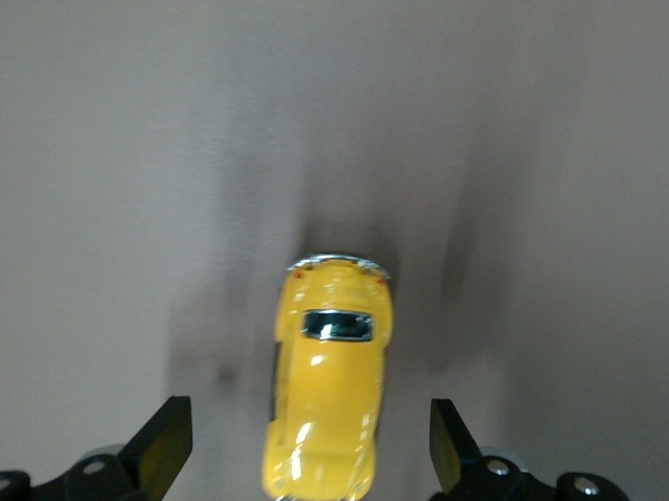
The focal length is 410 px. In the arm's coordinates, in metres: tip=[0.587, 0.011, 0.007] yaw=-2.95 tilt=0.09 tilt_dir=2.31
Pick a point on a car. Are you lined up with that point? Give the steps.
Car: pixel (329, 376)
Where the gripper would land: (312, 408)
Offset right in the image ~ 0.008 m
Offset up in the image ~ 0.023 m
Image right, in the arm's axes = (cos(yaw), sin(yaw)) = (cos(-2.95), sin(-2.95)) = (-0.982, -0.190)
Image up, in the arm's axes = (-sin(yaw), cos(yaw)) = (0.190, -0.982)
Move = offset right * image right + offset up * image up = 0.008 * (-0.982, -0.190) + 0.023 * (0.190, -0.982) = (-0.003, -0.024) m
Target = tip + move = (0.587, 0.011) + (-0.003, -0.024) = (0.584, -0.013) m
Distance to move = sqrt((-0.003)**2 + (-0.024)**2) = 0.024 m
Lined up (within 0.02 m)? 0.024 >= 0.02, so no
